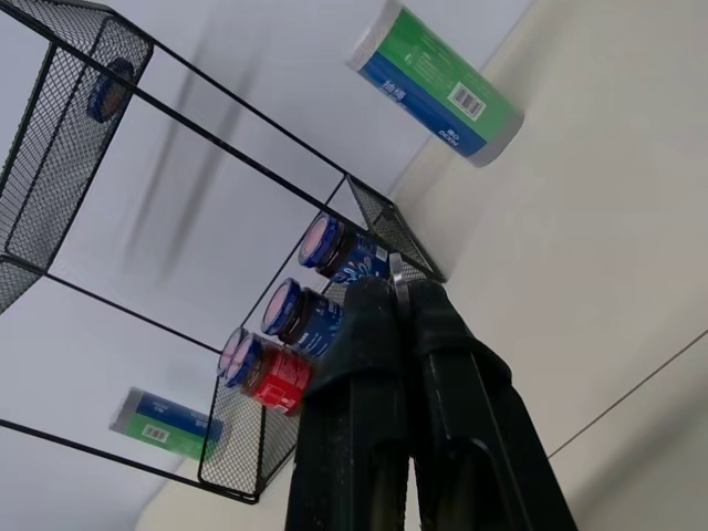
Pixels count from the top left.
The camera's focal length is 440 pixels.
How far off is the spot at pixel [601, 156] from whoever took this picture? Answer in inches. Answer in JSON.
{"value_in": 10.3}
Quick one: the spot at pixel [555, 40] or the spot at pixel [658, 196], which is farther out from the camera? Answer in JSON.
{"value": "spot at pixel [555, 40]"}
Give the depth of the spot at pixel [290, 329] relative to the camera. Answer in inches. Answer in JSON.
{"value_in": 15.4}
